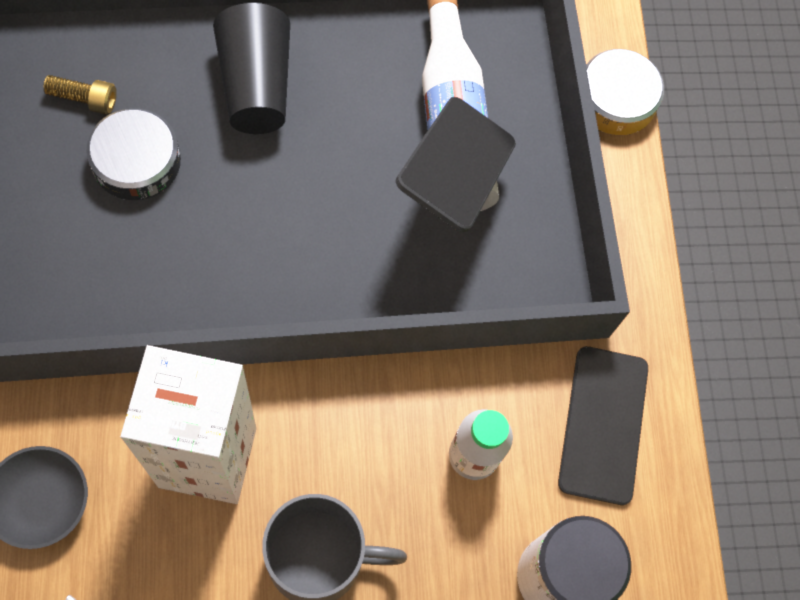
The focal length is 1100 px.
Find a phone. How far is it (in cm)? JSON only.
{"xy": [603, 426], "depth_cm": 100.6}
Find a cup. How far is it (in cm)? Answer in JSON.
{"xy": [254, 65], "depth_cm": 103.7}
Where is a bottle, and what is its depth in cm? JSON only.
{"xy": [480, 444], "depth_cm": 90.2}
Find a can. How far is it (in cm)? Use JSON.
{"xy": [575, 562], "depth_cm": 86.1}
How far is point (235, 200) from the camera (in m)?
1.06
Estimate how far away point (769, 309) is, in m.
2.01
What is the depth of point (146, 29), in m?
1.12
